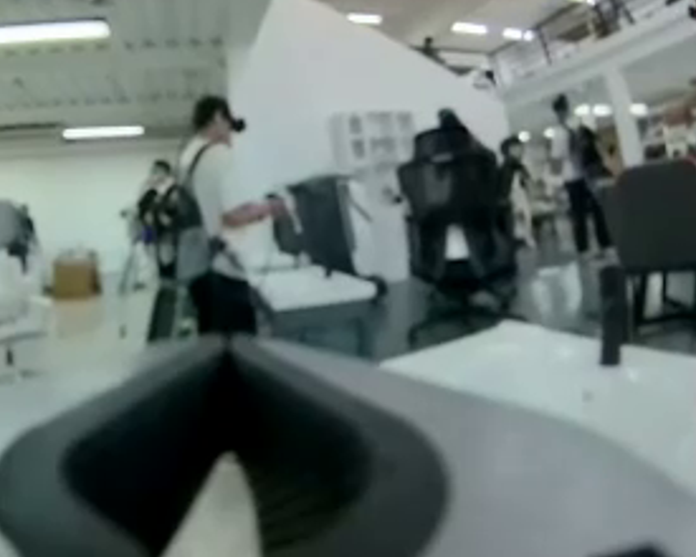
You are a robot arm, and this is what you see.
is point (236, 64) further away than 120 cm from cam yes
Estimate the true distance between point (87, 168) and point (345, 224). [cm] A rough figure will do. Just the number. 470
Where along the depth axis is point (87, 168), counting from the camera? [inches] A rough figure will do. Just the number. 194
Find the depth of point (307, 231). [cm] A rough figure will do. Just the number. 286
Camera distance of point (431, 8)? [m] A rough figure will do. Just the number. 7.11
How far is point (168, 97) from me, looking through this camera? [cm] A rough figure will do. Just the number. 427
